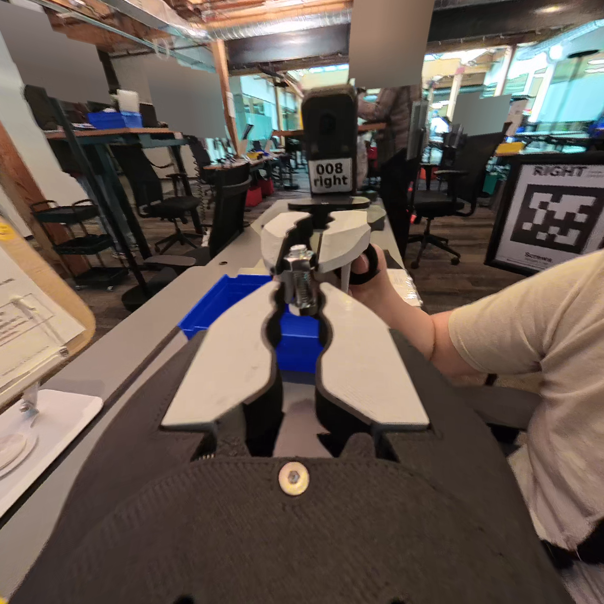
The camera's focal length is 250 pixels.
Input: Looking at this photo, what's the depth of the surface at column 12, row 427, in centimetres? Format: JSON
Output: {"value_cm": 41.1}
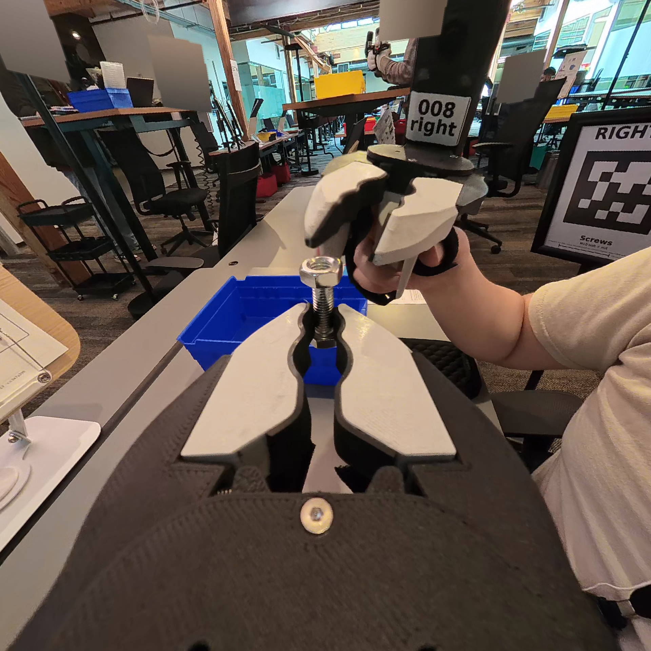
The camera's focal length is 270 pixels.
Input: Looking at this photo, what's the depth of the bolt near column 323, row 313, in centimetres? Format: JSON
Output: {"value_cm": 12.4}
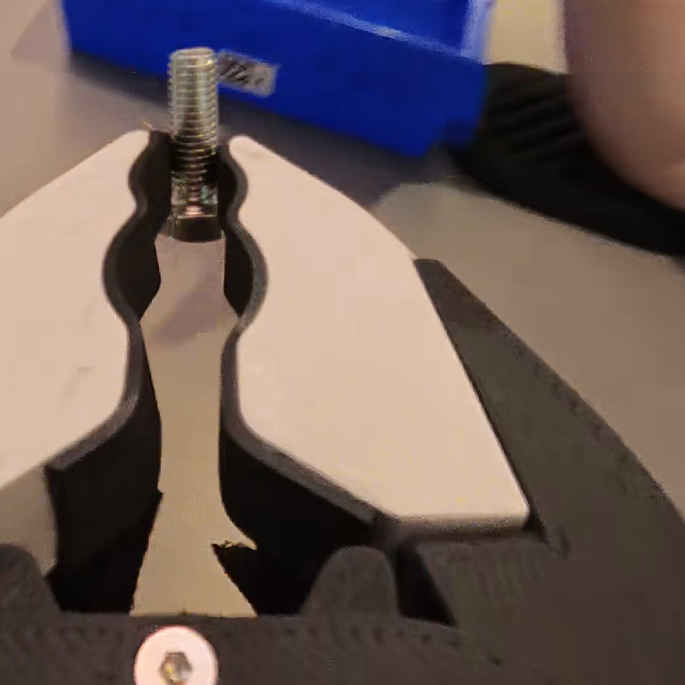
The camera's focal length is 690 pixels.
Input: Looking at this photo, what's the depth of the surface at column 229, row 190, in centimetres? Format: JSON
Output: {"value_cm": 11.2}
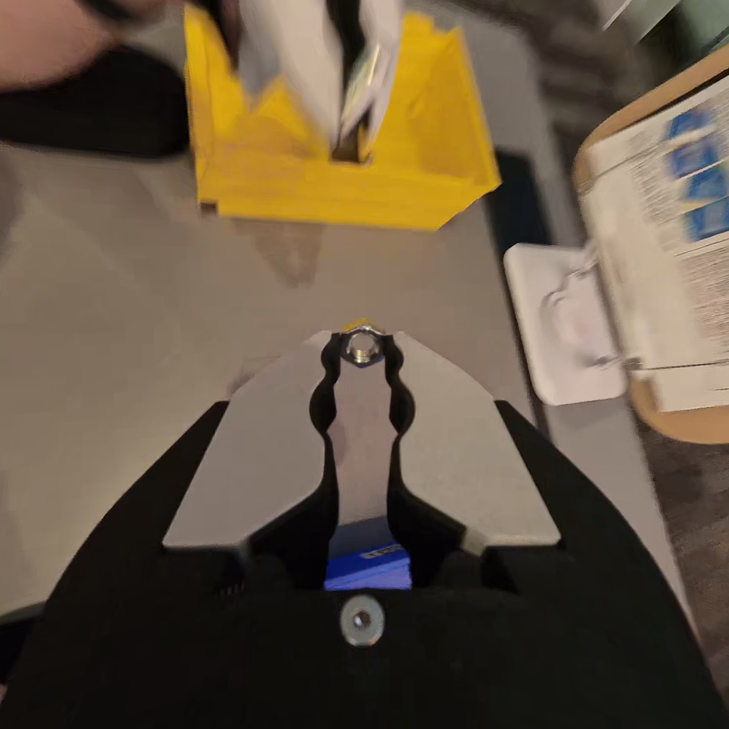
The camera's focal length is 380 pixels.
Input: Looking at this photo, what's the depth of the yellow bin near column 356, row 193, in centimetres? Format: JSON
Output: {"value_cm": 37.1}
